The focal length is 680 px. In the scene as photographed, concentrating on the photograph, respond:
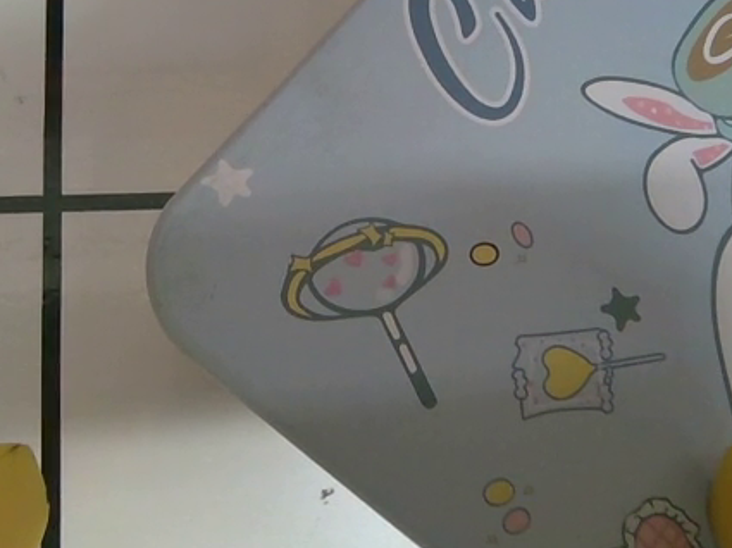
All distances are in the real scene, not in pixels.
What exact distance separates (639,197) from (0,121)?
13.7 cm

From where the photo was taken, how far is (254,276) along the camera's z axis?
85 millimetres

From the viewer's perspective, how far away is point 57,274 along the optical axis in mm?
151

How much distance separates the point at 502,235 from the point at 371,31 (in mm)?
33

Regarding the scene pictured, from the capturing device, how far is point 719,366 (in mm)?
97

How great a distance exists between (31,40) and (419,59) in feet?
0.360

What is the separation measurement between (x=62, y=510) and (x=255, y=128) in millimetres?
102

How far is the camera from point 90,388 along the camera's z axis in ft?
0.492

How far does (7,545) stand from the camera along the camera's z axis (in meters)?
0.089

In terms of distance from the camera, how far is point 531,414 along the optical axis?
0.292ft

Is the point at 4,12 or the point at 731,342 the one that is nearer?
the point at 731,342

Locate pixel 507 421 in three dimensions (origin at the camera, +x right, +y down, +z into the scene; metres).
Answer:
(0.018, 0.019, 0.088)

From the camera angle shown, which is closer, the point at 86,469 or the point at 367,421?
the point at 367,421

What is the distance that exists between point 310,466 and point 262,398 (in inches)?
3.08

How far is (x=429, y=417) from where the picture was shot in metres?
0.086

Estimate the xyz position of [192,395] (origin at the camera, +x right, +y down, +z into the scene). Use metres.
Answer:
(-0.039, 0.027, 0.154)

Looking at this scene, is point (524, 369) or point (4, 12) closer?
point (524, 369)

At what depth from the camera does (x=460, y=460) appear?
0.087 metres

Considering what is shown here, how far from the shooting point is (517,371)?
0.089 meters

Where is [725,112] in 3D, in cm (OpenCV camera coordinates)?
(5.6, -2.5, 10.3)

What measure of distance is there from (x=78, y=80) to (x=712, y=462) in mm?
149
